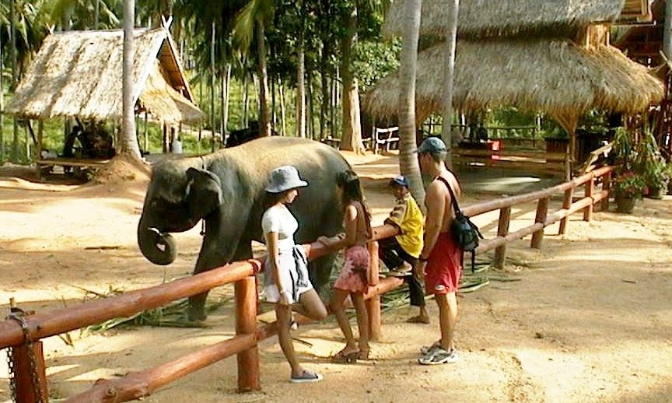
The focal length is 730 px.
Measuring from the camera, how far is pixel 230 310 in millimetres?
6539

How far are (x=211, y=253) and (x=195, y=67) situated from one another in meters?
39.4

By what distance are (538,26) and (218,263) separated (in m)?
11.7

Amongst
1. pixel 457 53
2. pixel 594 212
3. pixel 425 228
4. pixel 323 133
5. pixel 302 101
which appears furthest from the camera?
pixel 323 133

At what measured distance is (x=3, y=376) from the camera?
4816mm

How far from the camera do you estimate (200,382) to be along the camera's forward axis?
4648 millimetres

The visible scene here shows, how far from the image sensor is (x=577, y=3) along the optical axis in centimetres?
1496

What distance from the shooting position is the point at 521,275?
793cm

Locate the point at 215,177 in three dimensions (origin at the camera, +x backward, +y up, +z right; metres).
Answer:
(-5.66, 0.18, -0.93)

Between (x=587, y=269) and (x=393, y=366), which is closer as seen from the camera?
(x=393, y=366)

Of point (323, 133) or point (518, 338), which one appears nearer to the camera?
point (518, 338)

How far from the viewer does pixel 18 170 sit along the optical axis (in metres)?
19.0

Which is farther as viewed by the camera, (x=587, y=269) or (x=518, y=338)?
(x=587, y=269)

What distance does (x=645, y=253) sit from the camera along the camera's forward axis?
929cm

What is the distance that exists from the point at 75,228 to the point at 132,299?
769cm

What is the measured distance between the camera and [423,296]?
582 cm

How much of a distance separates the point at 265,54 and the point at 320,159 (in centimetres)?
1866

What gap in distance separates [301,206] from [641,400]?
303 cm

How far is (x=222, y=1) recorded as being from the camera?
2331 centimetres

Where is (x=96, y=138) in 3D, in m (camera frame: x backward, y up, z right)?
(-17.08, 1.48, -5.62)

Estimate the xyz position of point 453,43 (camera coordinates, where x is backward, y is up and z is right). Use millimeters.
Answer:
(-14148, 3071, 2272)

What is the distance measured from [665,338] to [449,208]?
230 centimetres

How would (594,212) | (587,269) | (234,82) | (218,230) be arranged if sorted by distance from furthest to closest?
1. (234,82)
2. (594,212)
3. (587,269)
4. (218,230)
